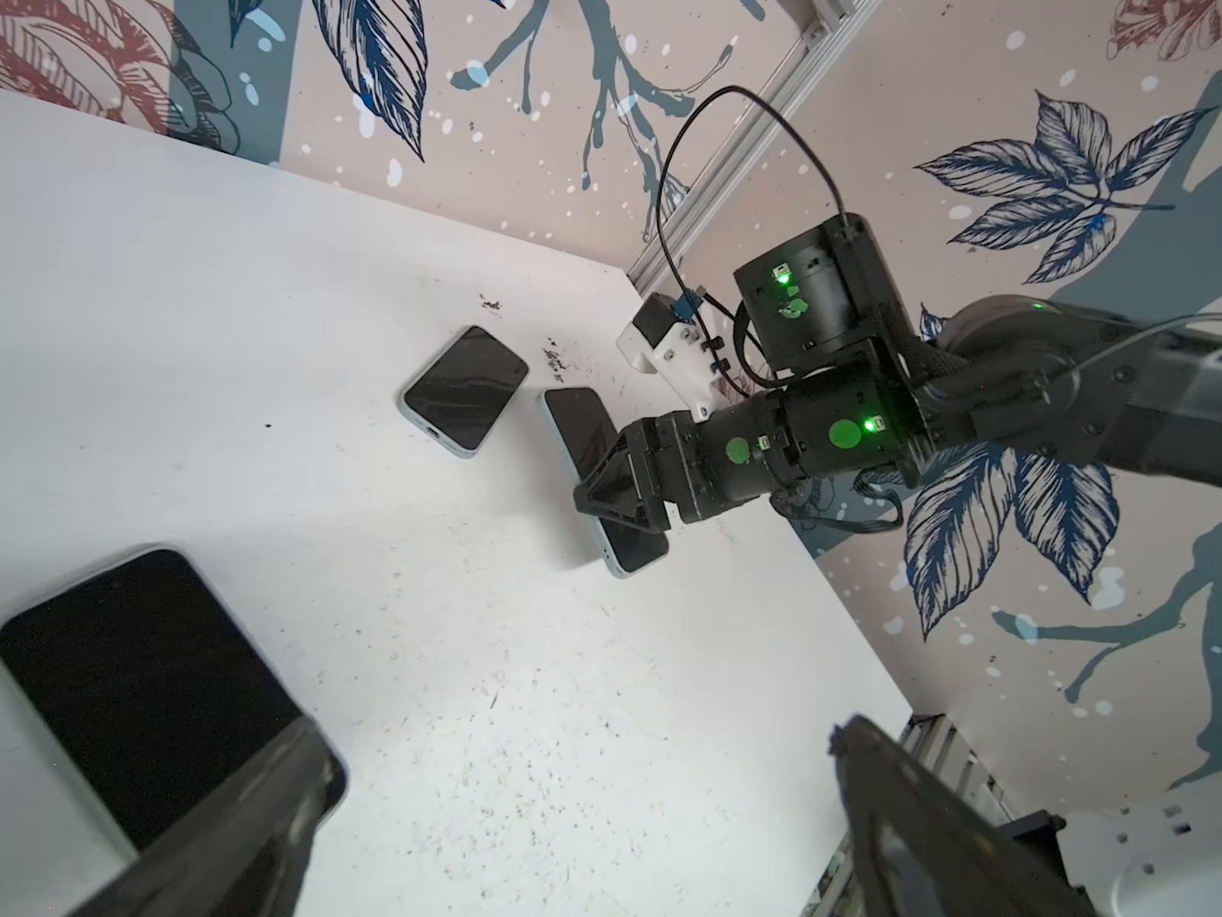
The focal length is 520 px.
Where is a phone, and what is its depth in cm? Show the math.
Position in the image: (460, 393)
Edges: (432, 364), (499, 414)
Apparent span = √((499 - 432)² + (414 - 364)²) = 84 px
Actual span ≈ 7.1 cm
Distance = focal length × actual span / apparent span = 520 × 7.1 / 84 = 44.0 cm
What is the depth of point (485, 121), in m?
0.585
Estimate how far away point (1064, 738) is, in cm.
55.1
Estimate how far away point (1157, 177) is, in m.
0.476
